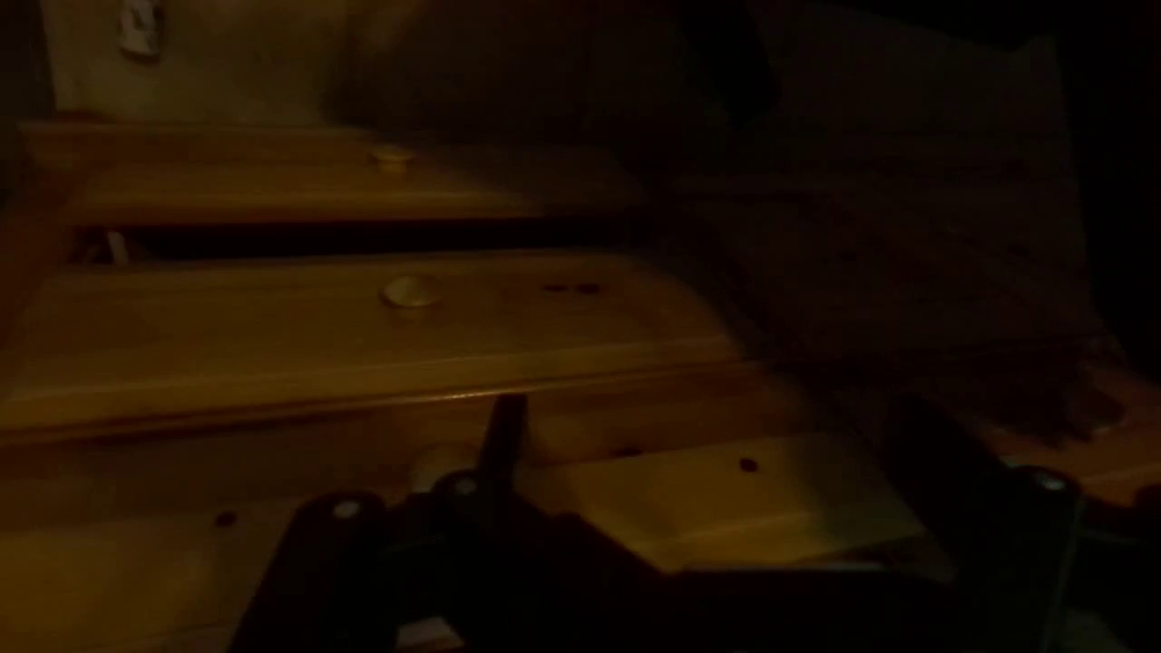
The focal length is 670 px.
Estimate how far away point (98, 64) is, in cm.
74.1
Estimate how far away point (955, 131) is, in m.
1.108
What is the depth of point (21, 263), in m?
0.531
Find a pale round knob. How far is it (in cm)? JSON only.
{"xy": [413, 291], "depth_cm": 53.3}
